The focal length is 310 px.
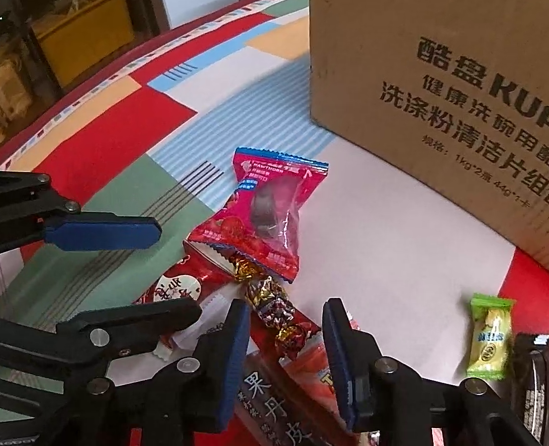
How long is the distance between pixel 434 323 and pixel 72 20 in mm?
1098

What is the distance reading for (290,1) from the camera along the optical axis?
37.8 cm

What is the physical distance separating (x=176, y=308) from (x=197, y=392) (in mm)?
47

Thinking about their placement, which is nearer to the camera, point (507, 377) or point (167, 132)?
point (507, 377)

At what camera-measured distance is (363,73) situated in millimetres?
149

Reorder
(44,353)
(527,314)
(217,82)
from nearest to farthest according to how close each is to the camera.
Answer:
(44,353) < (527,314) < (217,82)

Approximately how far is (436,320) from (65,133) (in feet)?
1.136

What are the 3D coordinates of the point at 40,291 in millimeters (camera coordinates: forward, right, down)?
(161, -160, 46)

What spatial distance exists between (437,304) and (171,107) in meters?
0.252

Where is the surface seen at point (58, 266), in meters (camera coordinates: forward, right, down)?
(0.170, -0.147, 0.029)

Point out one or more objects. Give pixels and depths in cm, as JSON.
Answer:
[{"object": "green candy", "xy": [488, 338], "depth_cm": 11.3}, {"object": "pink hawthorn bag", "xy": [267, 211], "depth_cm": 15.0}, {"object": "dark-labelled fruit strip", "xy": [282, 425], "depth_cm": 10.4}]

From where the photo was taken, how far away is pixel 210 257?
148mm

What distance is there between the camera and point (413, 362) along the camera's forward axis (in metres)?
0.125

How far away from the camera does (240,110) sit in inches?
9.19

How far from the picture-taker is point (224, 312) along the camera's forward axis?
143mm

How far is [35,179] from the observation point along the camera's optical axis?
11.9 centimetres

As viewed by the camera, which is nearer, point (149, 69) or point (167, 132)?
point (167, 132)

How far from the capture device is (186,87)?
0.262 m
